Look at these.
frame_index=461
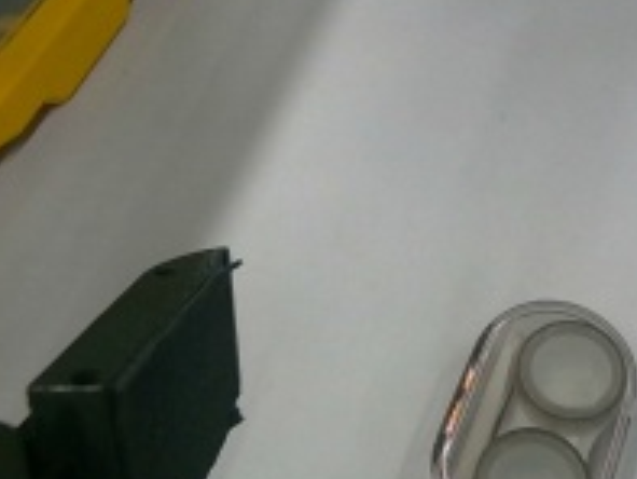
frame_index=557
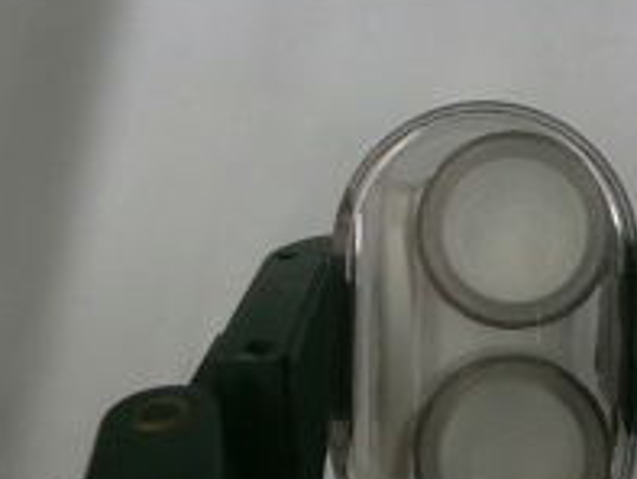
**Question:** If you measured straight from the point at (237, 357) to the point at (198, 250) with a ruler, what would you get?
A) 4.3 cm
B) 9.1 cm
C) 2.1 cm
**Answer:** B

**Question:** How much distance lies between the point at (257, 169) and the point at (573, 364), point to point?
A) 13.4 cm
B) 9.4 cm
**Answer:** B

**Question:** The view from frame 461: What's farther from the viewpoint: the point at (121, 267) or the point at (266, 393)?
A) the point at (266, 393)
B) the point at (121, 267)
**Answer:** B

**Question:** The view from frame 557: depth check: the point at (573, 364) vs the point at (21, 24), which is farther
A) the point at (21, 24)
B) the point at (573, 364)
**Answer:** A

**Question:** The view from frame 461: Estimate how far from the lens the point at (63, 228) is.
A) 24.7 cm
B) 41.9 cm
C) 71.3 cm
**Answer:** A

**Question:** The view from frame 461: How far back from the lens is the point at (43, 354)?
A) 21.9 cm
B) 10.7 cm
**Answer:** A

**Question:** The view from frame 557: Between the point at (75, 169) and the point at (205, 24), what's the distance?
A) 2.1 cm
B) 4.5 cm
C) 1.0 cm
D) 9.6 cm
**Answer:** B

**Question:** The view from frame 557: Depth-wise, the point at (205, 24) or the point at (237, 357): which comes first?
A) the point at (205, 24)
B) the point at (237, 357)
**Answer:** B

